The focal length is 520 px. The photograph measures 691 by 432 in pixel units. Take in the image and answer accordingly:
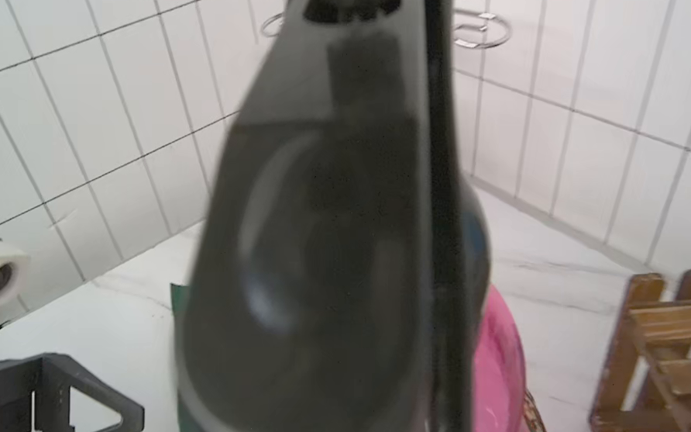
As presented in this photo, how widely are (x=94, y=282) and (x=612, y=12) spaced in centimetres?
69.8

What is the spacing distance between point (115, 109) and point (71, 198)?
12.8cm

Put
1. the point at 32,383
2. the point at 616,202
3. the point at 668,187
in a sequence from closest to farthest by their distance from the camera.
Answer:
the point at 32,383 → the point at 668,187 → the point at 616,202

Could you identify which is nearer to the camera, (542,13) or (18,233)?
(542,13)

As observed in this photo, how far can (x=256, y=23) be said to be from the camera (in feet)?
2.562

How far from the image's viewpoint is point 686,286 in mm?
383

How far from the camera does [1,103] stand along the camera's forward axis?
0.597 m

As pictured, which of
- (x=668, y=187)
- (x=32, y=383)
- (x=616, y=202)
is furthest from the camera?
(x=616, y=202)

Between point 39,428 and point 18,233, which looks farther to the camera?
point 18,233

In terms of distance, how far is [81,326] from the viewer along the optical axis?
2.070 ft

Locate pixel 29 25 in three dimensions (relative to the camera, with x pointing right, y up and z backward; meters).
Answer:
(-0.364, 0.204, -0.584)

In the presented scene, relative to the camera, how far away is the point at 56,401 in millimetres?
300

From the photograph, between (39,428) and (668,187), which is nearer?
(39,428)

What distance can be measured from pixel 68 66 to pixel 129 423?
19.50 inches

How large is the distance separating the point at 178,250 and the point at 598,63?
574 mm

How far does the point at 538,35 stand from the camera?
0.643 metres

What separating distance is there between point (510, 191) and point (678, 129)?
25.1 centimetres

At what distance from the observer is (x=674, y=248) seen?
61.6cm

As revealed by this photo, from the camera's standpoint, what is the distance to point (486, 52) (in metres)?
0.713

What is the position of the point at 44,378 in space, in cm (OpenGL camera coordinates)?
(-17.8, -8.9, -29.9)

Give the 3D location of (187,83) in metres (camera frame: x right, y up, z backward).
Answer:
(-0.231, 0.179, -0.746)

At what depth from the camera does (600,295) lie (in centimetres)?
59.4

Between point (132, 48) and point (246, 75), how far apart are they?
0.181 m
